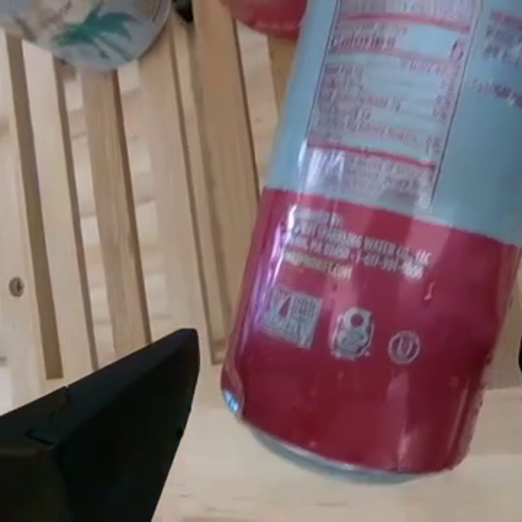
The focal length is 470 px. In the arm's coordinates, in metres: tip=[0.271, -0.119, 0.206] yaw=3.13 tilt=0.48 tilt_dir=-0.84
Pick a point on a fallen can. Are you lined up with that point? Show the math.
Fallen can: at (405, 218)
Where the gripper would land: (365, 342)
Error right in the image ≈ 0.013 m
Error up in the image ≈ 0.026 m
Image right, in the arm's axes = (cos(yaw), sin(yaw)) = (cos(3.13), sin(3.13)) = (-1.000, 0.012)
Image up, in the arm's axes = (-sin(yaw), cos(yaw)) = (-0.012, -1.000)
Move = error right × image right + error up × image up = 0.013 × (-1.000, 0.012) + 0.026 × (-0.012, -1.000) = (-0.013, -0.026) m
Target = tip + move = (0.271, -0.119) + (-0.013, -0.026) = (0.258, -0.145) m
Distance to move = √((-0.013)² + (-0.026)²) = 0.029 m
Lined up (within 0.02 m)? 0.029 ≥ 0.02, so no
